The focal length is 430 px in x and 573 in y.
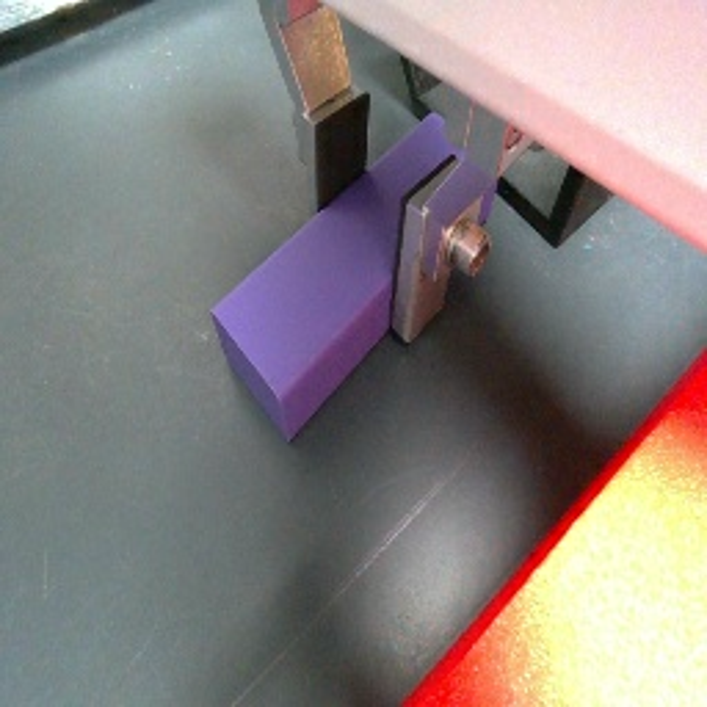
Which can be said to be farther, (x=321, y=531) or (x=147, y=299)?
(x=147, y=299)

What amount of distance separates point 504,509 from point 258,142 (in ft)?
0.48

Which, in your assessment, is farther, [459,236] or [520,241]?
[520,241]

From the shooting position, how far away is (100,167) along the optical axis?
18.1 cm

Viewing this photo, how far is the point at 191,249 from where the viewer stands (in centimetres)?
16.1

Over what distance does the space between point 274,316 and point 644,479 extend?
106 mm

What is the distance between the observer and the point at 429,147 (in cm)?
17.8

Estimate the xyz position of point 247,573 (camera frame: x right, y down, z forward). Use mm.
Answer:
(-26, 43, 113)

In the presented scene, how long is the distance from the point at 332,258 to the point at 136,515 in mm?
87

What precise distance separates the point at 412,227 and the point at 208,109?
0.12m

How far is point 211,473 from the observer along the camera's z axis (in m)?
0.12

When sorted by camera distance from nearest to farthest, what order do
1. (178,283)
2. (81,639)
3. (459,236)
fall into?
1. (81,639)
2. (459,236)
3. (178,283)

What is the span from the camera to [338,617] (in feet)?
0.36

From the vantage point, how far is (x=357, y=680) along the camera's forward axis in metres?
0.10

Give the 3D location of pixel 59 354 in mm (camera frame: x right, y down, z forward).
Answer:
(-94, 0, 142)

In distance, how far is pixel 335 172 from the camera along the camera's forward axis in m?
0.16

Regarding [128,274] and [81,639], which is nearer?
[81,639]

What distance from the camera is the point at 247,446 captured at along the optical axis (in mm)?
128

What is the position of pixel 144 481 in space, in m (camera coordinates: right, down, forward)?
(-0.057, 0.027, 0.124)

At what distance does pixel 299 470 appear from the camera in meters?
0.12

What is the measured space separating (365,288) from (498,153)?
2.11 inches

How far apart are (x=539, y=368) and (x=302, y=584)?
8.8 centimetres

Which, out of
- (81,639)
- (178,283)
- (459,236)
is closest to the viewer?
(81,639)
